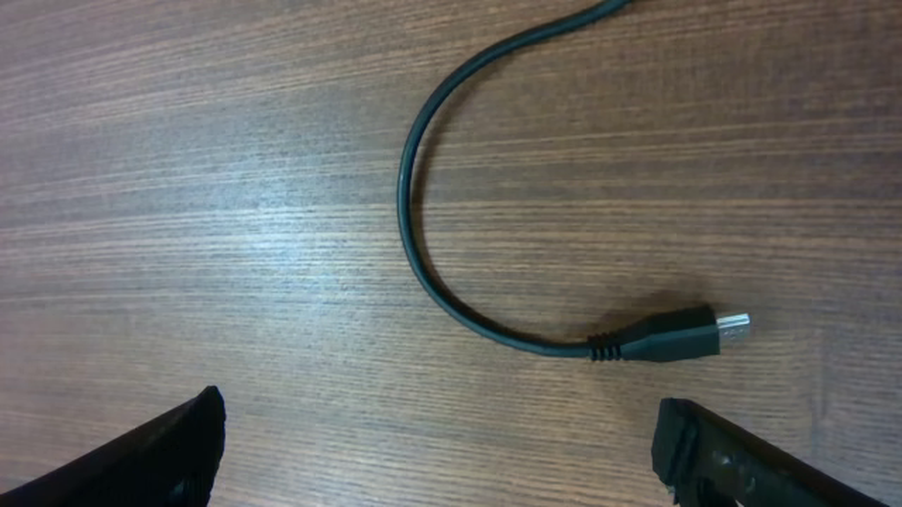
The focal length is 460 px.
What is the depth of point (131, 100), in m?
0.25
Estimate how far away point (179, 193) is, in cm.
23.6
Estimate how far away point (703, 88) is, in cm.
16.4
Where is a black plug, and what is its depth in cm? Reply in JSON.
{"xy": [681, 335], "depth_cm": 15.2}
